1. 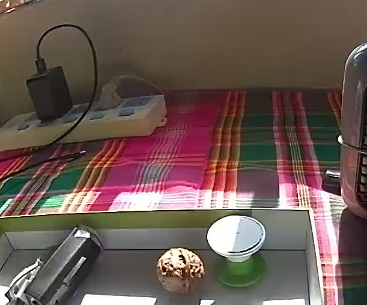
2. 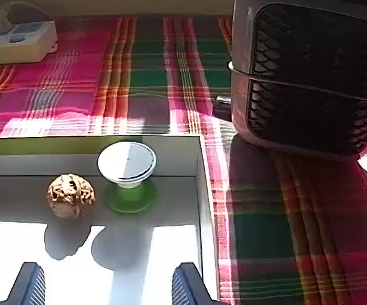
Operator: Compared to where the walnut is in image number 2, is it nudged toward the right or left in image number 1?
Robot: right
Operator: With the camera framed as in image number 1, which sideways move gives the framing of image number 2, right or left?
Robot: right
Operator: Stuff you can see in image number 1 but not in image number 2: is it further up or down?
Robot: up
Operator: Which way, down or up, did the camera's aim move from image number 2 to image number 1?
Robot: up
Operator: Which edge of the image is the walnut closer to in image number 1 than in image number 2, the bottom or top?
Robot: bottom
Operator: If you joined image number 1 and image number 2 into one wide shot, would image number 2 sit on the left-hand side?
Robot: no
